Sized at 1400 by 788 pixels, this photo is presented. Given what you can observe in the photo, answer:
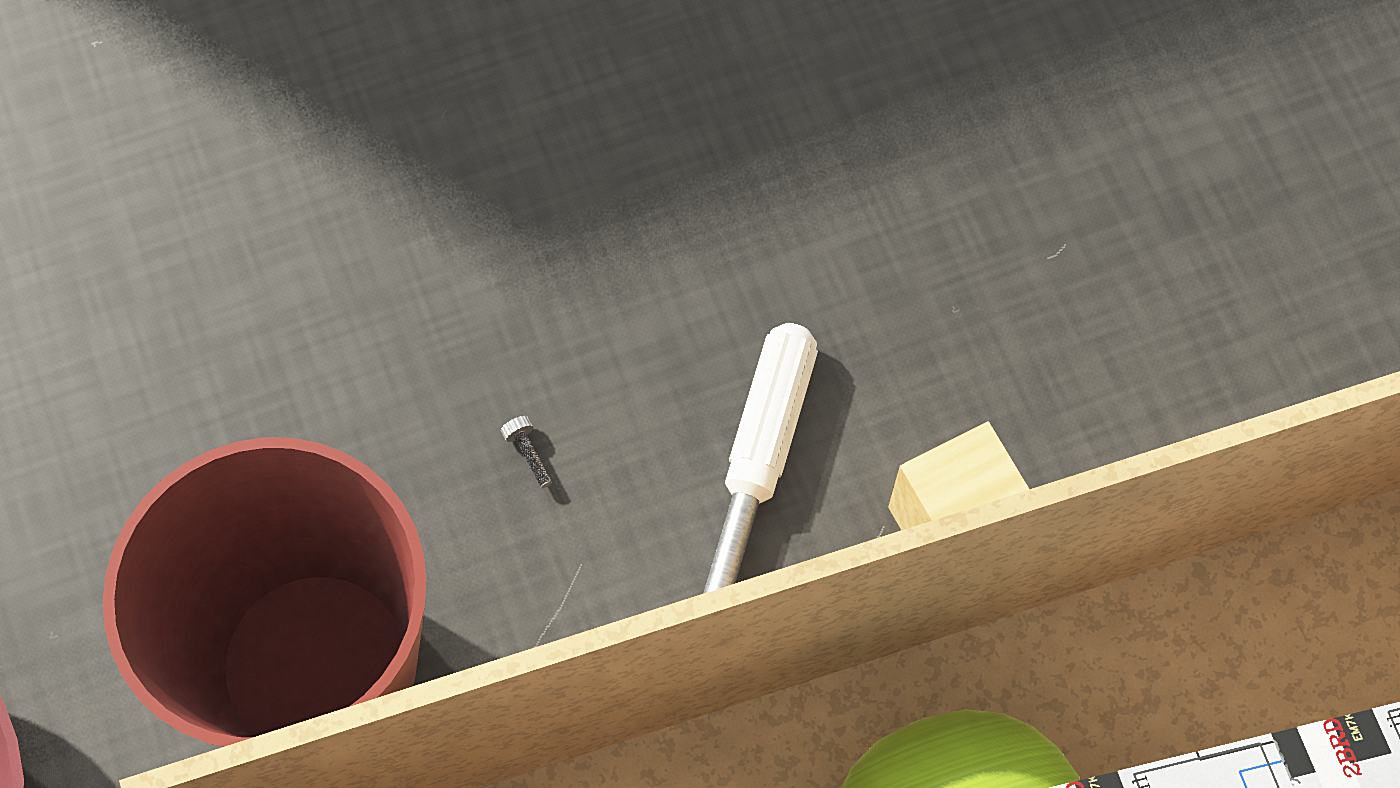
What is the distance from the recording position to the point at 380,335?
2.302 ft

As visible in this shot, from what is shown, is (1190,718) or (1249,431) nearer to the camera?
(1249,431)

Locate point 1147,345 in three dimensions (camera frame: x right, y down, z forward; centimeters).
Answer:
(14.2, -1.5, 70.2)

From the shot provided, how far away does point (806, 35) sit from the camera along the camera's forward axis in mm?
740

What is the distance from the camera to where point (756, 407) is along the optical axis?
2.225 ft

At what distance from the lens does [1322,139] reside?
72.7 centimetres

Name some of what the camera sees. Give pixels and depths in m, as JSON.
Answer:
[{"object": "screwdriver", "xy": [763, 441], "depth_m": 0.673}]

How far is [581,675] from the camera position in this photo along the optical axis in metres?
0.563

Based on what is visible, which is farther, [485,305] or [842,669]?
[485,305]

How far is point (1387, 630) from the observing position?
66.6cm

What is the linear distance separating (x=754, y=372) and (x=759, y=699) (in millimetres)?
106

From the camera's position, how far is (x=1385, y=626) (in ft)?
2.188

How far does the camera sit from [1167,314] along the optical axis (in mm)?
705

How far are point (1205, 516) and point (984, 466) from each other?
2.53 inches

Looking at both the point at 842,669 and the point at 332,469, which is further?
the point at 842,669

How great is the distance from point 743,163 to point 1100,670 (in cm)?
20.0

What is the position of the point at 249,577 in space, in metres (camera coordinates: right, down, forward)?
(-0.133, 0.054, 0.654)

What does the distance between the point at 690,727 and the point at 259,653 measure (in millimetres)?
131
